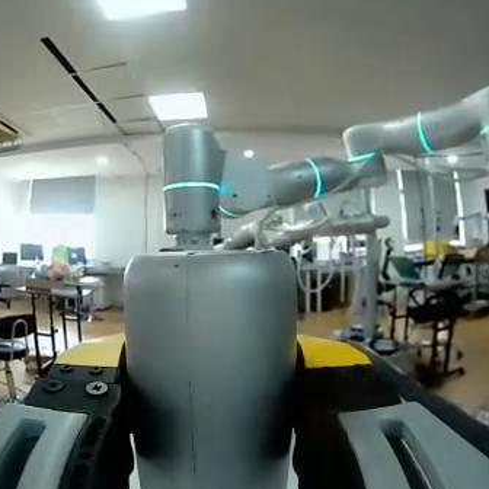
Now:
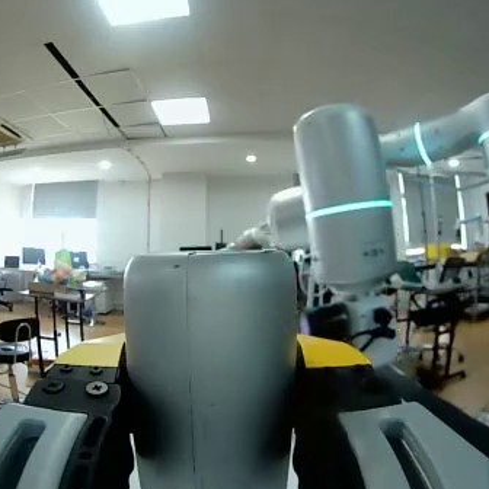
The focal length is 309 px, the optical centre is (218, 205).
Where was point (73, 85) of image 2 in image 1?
[70, 80]
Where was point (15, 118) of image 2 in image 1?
[12, 114]
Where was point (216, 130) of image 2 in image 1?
[213, 125]
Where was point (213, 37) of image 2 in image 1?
[210, 31]
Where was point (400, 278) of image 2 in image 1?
[399, 274]
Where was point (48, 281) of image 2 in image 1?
[45, 277]
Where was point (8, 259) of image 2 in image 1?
[5, 256]
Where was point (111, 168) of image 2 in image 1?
[108, 163]
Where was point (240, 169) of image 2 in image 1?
[238, 164]
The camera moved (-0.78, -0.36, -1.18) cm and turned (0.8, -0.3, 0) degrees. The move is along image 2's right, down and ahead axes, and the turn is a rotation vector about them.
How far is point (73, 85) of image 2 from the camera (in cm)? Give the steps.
Match in image 1: (70, 80)
Lens distortion: too large to triangulate
Estimated depth ≈ 261.0 cm
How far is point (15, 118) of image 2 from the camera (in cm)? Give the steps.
Match in image 1: (12, 114)
Lens distortion: too large to triangulate
Estimated depth ≈ 306.7 cm
